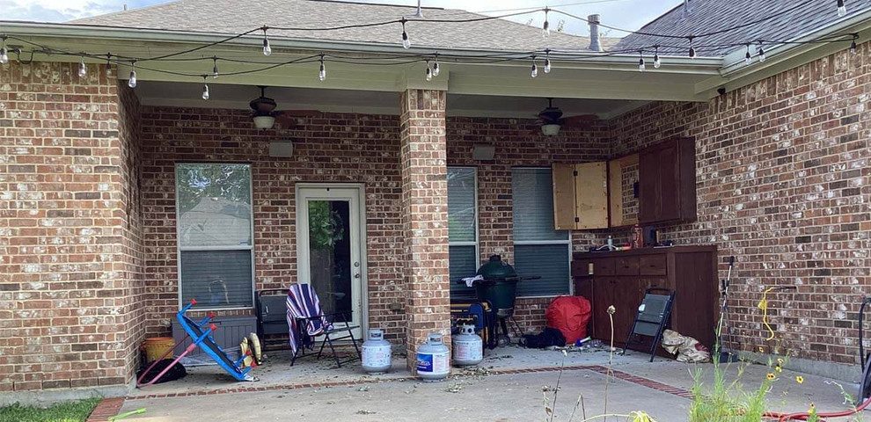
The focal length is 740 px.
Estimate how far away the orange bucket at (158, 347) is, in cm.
715.2
